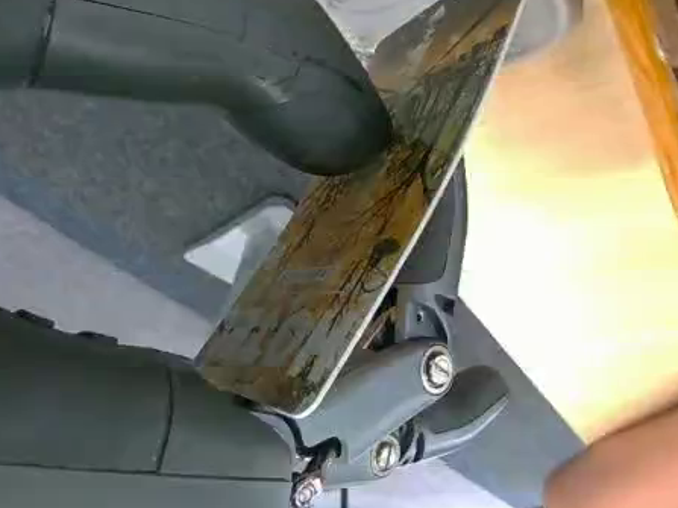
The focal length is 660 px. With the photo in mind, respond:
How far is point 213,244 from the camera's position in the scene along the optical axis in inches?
59.24

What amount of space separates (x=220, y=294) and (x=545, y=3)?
1631mm

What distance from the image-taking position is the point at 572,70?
0.728 feet

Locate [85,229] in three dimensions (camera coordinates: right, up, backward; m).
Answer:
(-0.577, 0.057, -1.519)

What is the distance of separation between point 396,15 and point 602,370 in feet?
1.067

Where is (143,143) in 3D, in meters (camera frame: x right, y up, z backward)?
(-0.388, 0.222, -1.313)

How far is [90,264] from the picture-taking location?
162.6 cm

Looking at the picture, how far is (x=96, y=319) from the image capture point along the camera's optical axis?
183.9 cm

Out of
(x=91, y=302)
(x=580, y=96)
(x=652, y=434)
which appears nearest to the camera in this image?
(x=580, y=96)

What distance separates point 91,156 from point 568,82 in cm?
126.0

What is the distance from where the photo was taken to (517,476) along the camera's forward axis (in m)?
3.119

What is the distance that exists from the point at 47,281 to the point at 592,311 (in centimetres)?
158.0

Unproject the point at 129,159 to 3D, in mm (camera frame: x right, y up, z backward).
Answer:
(-425, 193, -1347)

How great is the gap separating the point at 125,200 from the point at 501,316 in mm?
1226

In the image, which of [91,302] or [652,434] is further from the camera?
[91,302]

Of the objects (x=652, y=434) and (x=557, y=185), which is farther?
(x=652, y=434)

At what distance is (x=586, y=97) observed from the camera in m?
0.232

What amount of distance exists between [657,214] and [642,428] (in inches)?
11.08

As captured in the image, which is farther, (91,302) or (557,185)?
(91,302)

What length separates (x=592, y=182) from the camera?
27.1 cm

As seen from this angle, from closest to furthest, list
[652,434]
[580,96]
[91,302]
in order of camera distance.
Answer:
[580,96] → [652,434] → [91,302]

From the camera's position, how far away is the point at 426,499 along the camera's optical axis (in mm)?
3222

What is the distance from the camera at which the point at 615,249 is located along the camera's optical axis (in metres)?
0.312
